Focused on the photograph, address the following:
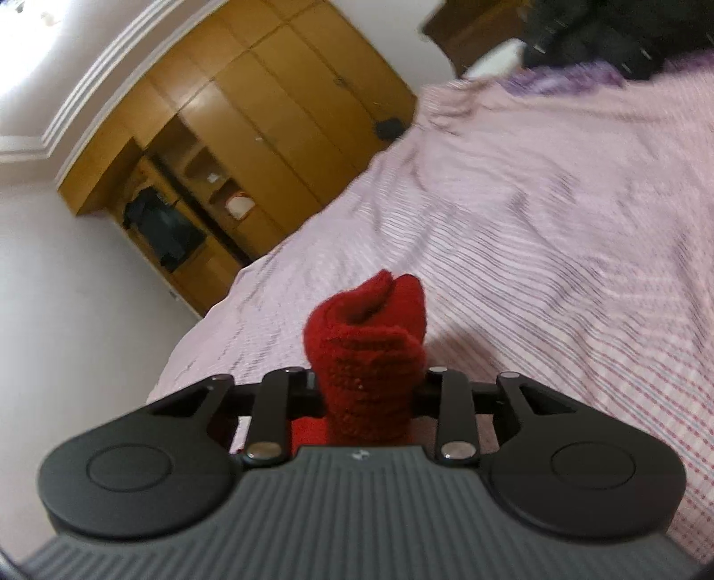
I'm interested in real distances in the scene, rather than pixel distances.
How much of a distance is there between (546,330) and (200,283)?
3.536 m

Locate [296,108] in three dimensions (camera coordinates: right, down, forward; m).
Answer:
(-0.524, -1.372, 2.314)

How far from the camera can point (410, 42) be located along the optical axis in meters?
1.766

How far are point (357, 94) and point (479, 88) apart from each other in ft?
6.171

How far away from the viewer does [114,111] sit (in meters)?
2.037

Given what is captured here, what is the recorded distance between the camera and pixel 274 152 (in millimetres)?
2417

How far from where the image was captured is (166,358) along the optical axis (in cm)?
253.6

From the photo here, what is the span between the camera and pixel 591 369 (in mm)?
156

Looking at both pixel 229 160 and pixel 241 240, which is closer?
pixel 229 160

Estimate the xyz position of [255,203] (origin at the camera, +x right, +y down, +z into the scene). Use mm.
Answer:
(-922, -675, 2669)

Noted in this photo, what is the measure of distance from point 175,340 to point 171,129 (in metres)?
1.969

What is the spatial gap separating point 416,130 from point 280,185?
150.4 centimetres

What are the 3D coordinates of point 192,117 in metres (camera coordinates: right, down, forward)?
(-1.406, -1.362, 2.216)

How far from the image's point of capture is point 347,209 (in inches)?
40.11

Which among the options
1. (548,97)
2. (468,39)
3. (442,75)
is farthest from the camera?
(442,75)

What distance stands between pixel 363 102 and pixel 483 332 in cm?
257.7

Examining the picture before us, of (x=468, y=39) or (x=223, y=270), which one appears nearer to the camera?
(x=468, y=39)

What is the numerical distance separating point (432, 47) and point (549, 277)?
203.0 centimetres

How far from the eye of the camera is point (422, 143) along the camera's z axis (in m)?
1.022

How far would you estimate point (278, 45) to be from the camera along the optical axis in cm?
210.8

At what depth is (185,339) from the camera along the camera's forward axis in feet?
4.414

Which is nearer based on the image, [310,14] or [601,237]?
[601,237]

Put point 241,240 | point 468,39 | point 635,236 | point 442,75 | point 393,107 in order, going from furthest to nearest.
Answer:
point 241,240, point 393,107, point 442,75, point 468,39, point 635,236
